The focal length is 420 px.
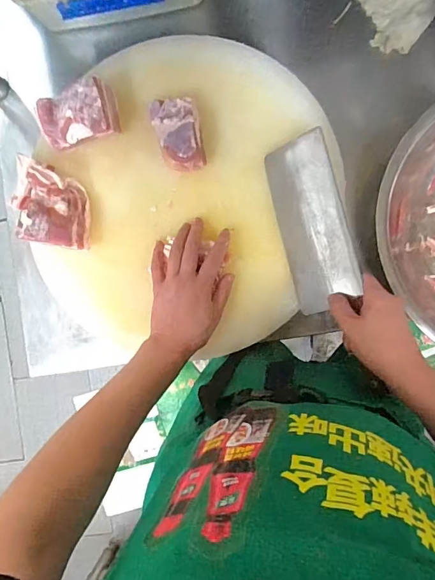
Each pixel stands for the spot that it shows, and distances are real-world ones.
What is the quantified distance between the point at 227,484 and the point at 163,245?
37.1 centimetres

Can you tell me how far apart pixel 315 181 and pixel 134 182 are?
0.257 meters

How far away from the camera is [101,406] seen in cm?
43.8

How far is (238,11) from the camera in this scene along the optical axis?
663mm

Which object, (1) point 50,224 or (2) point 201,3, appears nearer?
(1) point 50,224

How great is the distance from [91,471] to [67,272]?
0.310m

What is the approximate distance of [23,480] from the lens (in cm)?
36.9

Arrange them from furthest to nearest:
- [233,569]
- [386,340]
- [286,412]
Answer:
[386,340], [286,412], [233,569]

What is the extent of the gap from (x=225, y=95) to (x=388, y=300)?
360 mm

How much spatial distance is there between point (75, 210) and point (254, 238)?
0.832ft

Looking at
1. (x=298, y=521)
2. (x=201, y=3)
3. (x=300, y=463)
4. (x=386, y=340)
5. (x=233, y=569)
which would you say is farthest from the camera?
(x=201, y=3)

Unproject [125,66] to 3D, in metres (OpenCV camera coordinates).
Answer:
(-0.131, -0.321, 0.598)

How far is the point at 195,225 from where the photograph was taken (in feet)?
1.901

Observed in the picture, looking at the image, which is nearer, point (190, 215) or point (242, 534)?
point (242, 534)

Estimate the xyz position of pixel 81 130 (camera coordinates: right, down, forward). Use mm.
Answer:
(-185, -217, 568)

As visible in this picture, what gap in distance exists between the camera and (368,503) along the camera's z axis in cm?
27.5

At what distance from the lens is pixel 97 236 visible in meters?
0.609

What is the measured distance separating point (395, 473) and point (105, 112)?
0.528 m

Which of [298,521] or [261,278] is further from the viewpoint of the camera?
[261,278]

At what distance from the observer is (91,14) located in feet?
2.079

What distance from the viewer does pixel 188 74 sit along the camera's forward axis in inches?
23.62

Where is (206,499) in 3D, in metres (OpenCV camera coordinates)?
(-0.008, 0.144, 0.286)

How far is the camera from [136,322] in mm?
614
